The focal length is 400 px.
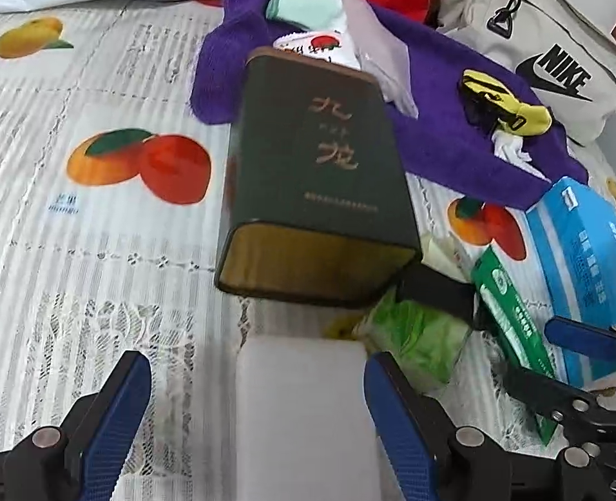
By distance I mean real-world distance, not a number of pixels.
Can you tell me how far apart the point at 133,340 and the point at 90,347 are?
20 mm

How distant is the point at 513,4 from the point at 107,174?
482mm

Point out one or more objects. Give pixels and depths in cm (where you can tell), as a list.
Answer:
- clear plastic bag (378,46)
- dark green box (316,175): 15.4 cm
- beige Nike bag (541,40): 37.8 cm
- purple towel (457,130)
- yellow pouch (505,102)
- white foam block (307,436): 12.9 cm

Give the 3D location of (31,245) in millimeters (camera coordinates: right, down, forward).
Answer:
(-133, -3, 158)

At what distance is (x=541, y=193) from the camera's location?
29.0 cm

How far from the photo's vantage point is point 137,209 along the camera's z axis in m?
0.19

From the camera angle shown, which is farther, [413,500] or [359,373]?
[359,373]

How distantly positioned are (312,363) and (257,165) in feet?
0.26

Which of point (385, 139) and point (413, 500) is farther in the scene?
point (385, 139)

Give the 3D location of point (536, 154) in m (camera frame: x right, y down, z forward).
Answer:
(0.245, -0.101, 0.362)

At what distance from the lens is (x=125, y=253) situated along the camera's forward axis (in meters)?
0.17

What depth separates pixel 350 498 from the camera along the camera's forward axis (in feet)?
0.39

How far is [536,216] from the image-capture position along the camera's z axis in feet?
0.97

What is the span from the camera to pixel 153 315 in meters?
0.17

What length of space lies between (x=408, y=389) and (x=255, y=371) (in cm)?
6.2

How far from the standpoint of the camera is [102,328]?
0.15m

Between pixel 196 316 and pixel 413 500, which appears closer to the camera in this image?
pixel 413 500

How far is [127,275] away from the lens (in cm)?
17.0
